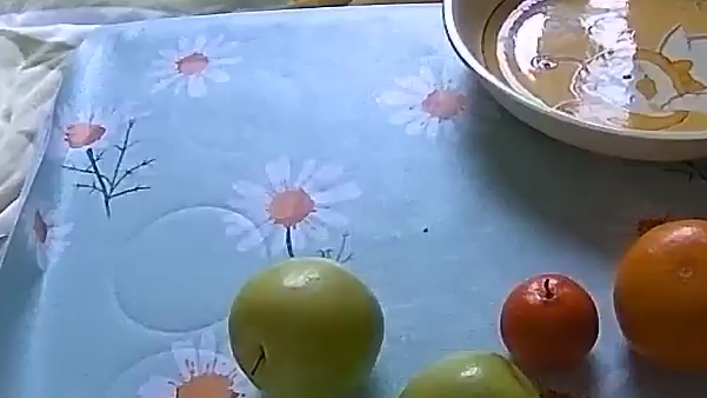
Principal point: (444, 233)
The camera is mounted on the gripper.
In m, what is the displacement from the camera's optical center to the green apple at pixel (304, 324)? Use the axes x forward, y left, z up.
[0.302, 0.041, -0.027]
